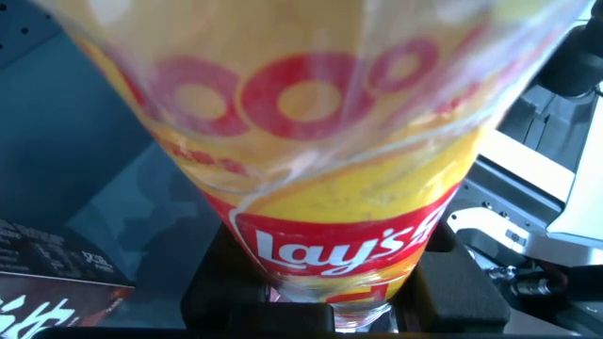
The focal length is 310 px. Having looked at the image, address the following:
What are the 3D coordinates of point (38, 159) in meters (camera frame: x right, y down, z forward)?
(-0.206, -0.011, 0.243)

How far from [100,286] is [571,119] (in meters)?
0.558

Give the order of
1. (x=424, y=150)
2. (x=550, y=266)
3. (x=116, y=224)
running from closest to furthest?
(x=424, y=150) < (x=116, y=224) < (x=550, y=266)

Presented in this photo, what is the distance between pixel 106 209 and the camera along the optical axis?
0.233m

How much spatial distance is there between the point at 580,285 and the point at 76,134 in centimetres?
47.3

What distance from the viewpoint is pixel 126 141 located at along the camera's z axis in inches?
10.11

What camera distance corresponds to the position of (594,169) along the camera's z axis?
0.395 m

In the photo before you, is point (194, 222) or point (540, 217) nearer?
point (194, 222)

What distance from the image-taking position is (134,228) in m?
0.230

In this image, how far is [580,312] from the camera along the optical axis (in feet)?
0.964

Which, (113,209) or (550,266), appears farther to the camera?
(550,266)

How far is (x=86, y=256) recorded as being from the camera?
182 millimetres

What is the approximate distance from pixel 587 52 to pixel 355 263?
49.6cm

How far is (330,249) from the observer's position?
0.058m

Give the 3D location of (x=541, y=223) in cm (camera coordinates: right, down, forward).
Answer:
(30.0, 6.2, 38.1)

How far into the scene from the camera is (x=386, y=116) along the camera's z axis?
0.129 feet

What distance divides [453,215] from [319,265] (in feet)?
1.183

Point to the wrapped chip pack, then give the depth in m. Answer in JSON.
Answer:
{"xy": [330, 179], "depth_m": 0.046}
